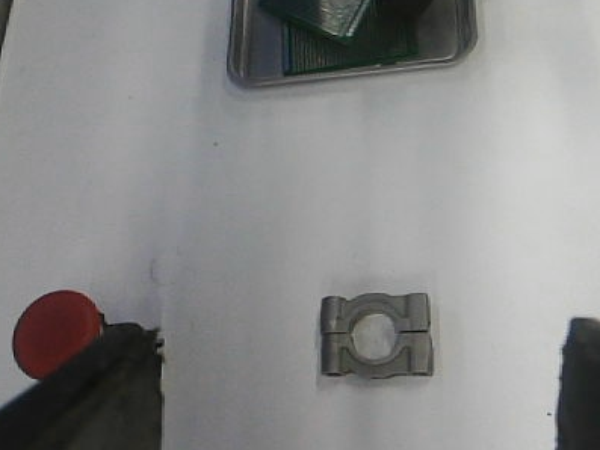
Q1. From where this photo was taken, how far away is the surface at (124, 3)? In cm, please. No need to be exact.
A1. Looks like 49 centimeters.

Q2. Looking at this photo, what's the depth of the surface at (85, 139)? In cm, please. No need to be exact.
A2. I'd estimate 46 centimeters.

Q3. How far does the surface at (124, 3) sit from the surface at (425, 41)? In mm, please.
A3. The distance is about 204 millimeters.

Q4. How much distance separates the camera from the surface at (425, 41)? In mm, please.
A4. 422 millimeters from the camera.

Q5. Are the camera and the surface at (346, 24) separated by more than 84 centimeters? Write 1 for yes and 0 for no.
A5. 0

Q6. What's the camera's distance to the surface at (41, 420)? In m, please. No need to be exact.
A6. Looks like 0.09 meters.

